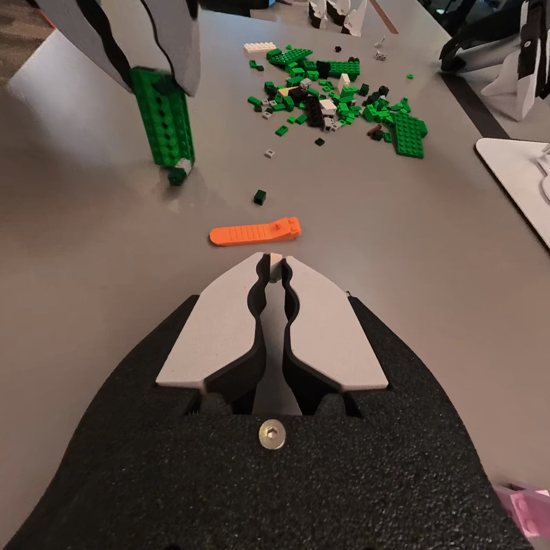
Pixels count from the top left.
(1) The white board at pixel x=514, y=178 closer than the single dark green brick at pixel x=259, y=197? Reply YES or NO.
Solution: NO
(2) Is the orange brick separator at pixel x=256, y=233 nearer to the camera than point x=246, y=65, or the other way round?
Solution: the orange brick separator at pixel x=256, y=233
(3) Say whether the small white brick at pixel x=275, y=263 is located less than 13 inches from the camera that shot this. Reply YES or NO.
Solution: YES
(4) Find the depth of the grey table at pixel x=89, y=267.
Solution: roughly 6.4 inches
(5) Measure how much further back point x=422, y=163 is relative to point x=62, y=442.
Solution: roughly 6.0 inches
